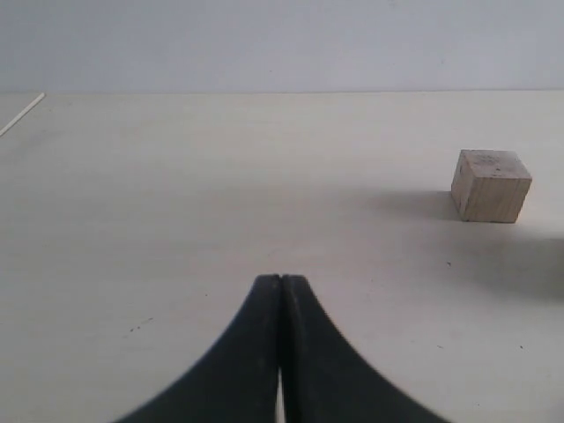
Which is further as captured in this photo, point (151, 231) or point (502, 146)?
point (502, 146)

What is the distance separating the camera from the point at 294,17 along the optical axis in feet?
1.957

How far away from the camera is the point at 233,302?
1.105 ft

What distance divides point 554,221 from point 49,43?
26.24 inches

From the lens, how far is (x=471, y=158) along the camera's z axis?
0.409 metres

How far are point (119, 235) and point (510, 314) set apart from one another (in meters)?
0.333

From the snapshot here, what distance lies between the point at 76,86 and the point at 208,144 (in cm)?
27.0

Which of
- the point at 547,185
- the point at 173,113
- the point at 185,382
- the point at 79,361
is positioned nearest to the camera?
the point at 185,382

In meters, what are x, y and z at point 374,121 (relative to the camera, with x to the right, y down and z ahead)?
(0.126, -0.096, 0.586)

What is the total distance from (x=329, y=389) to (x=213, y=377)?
0.018 meters

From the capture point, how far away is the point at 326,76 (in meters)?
0.648

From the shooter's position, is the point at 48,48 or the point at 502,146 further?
the point at 48,48

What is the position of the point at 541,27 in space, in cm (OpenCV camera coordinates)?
(35.9, -22.6, 60.2)

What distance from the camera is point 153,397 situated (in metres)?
0.277

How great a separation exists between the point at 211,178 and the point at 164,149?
0.305 ft

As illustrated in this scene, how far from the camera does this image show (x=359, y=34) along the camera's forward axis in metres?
0.610

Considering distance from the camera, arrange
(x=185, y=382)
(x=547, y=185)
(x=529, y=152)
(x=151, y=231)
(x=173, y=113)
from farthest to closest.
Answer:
(x=173, y=113), (x=529, y=152), (x=547, y=185), (x=151, y=231), (x=185, y=382)

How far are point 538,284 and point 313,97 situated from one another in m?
0.404

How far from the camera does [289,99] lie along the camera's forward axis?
2.124ft

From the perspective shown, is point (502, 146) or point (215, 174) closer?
point (215, 174)

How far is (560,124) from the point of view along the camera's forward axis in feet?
1.872

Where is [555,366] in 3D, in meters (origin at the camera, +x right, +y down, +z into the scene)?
(0.183, 0.116, 0.290)

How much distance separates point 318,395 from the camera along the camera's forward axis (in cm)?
6.5
